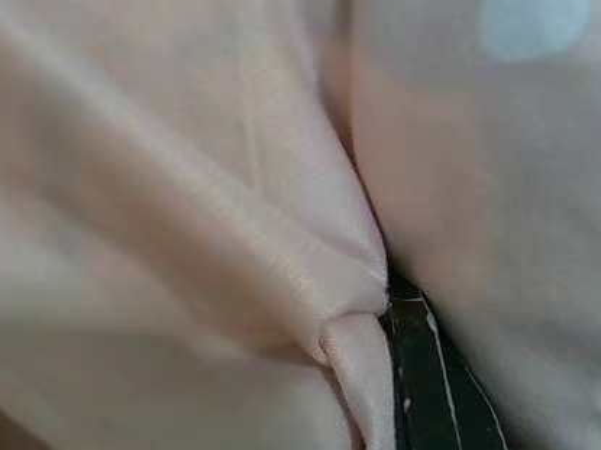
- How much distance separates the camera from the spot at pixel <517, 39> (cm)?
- The distance from the camera to the spot at pixel <517, 39> is 6.8 centimetres.
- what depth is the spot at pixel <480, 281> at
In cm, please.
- The z-distance from the camera to the spot at pixel <480, 281> is 7.6 centimetres.
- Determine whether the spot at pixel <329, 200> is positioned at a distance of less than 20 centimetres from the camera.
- Yes.
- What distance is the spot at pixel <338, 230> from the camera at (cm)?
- Measured from the camera, the spot at pixel <338, 230> is 8.0 centimetres away.
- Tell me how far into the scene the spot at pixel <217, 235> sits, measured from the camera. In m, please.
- The estimated depth of the spot at pixel <217, 235> from the camera is 0.076 metres.
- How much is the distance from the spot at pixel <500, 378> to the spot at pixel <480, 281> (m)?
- As the crow flies, the spot at pixel <500, 378> to the spot at pixel <480, 281> is 0.013 metres.
